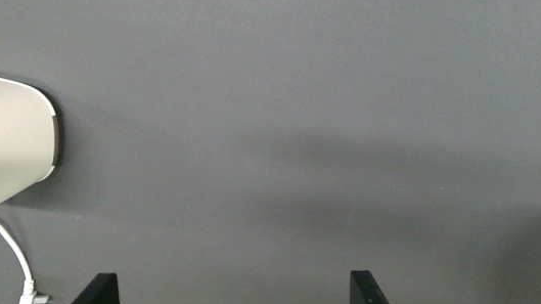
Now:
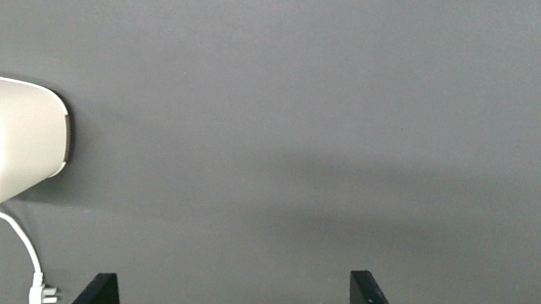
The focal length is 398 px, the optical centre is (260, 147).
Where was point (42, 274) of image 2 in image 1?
[33, 282]
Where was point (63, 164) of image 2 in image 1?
[52, 168]
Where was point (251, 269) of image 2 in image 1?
[253, 279]
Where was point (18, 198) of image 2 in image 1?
[7, 204]
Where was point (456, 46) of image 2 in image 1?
[480, 42]
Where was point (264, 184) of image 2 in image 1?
[267, 190]
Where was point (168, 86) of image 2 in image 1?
[163, 84]
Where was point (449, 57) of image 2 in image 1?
[471, 54]
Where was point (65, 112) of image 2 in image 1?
[53, 112]
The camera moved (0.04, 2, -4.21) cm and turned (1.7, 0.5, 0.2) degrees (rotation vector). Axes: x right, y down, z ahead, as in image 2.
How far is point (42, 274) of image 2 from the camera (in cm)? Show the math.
Match in image 1: (33, 282)
Lens distortion: small
Corrected for the turn = (33, 282) rotated by (-1.7, -0.5, -0.2) degrees = (26, 297)
Parallax in y = 297 - 274 = 23 px
Pixels from centre = 297 - 147 = 150 px
Depth = (focal length * move down - pixels from centre * move ahead) / parallax = (398 * 2 - 150 * (-4.21)) / 23 = (796 - (-631.5)) / 23 = 1427.5 / 23 = 62.1 cm
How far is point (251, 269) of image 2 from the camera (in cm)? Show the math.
Match in image 1: (253, 279)
Lens distortion: small
Corrected for the turn = (253, 279) rotated by (-1.7, -0.5, -0.2) degrees = (250, 292)
Parallax in y = 292 - 269 = 23 px
Pixels from centre = 292 - 147 = 145 px
Depth = (focal length * move down - pixels from centre * move ahead) / parallax = (398 * 2 - 145 * (-4.21)) / 23 = (796 - (-610.45)) / 23 = 1406.45 / 23 = 61.1 cm
